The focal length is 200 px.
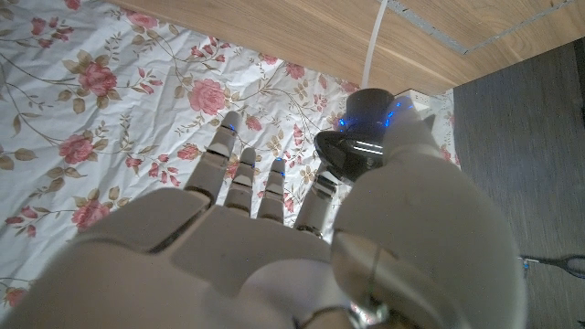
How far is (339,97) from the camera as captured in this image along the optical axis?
2.214ft

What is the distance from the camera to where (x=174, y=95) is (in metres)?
0.449

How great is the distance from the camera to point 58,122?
1.184 ft

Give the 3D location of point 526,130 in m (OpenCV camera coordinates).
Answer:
(1.600, -0.267, 1.422)

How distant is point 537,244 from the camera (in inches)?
54.14

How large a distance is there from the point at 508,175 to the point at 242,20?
6.549ft

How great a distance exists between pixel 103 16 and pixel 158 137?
23.4 centimetres

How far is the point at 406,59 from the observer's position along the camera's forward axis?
0.611 m

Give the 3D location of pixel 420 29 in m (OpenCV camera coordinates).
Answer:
(0.304, -0.320, 0.497)

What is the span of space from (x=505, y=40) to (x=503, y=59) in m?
0.118

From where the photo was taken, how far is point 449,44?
55.4 cm

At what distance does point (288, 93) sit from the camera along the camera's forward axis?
23.10 inches

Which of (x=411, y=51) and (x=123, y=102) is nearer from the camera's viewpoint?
(x=123, y=102)

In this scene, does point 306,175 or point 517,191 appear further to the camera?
point 517,191

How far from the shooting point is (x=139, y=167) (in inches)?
16.00

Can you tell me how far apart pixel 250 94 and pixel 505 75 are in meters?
1.978

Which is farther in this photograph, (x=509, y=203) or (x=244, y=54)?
(x=509, y=203)
